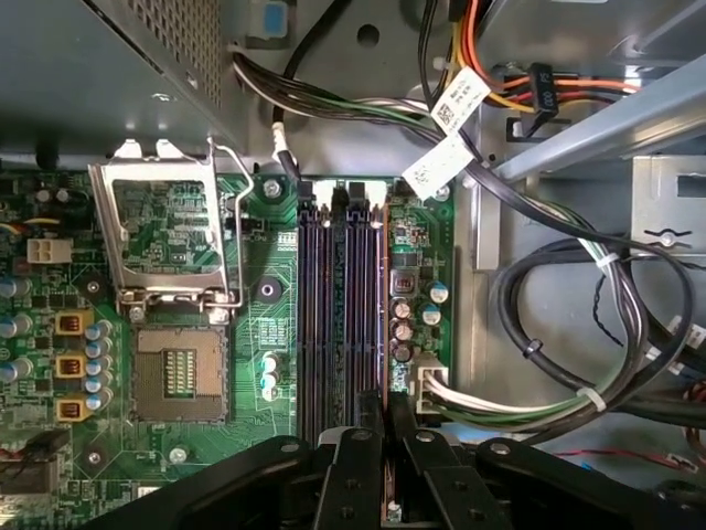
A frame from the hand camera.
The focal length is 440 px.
Could you tell me how far apart the surface at 345,30 and the surface at 421,398 really are?
Answer:
16.2 cm
i need the depth for the surface at 421,398
Answer:
17.6 cm
So how far away from us is the surface at 645,198 in this picture?
Answer:
14.7 cm
What's the distance to the surface at 150,169 from the camera position?
Answer:
16.1 cm
Distance of the surface at 177,401 from the lens?
Answer:
18.7 cm
How far apart are the surface at 150,169 and the surface at 645,198 in real space, point to point?
Answer:
17.6 cm
How far away from the viewer does the surface at 500,388 sit?
Answer:
20.4 cm
camera to the surface at 658,288 distance pls
Answer:
19.3 cm
